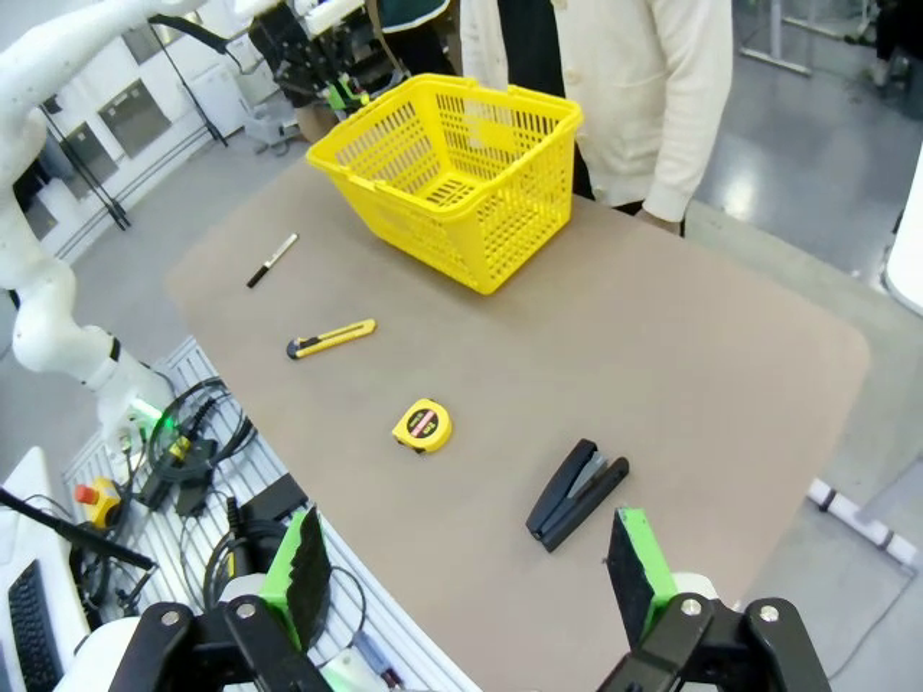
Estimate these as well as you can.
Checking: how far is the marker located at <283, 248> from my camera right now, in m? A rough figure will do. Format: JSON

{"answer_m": 0.93}

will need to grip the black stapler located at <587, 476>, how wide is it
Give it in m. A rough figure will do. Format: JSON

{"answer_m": 0.05}

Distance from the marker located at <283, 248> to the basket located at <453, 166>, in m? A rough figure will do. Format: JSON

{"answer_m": 0.35}

